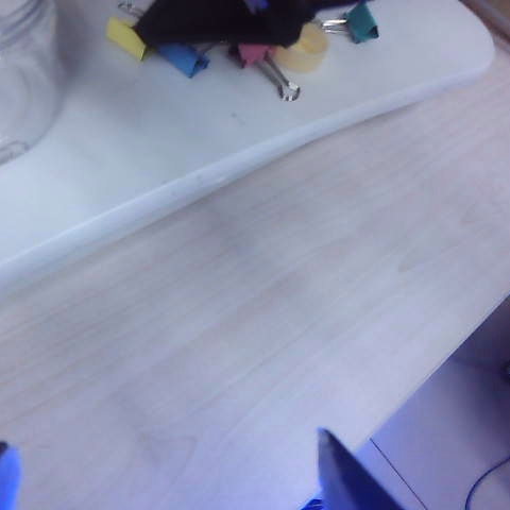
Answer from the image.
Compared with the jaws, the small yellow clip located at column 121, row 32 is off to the left.
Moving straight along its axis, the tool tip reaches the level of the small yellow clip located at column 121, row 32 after 22.6 cm.
